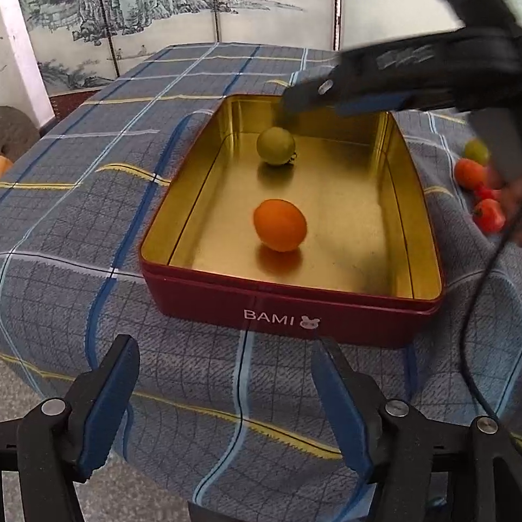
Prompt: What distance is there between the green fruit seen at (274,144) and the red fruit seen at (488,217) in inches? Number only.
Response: 8.1

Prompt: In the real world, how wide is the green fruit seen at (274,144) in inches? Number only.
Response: 1.4

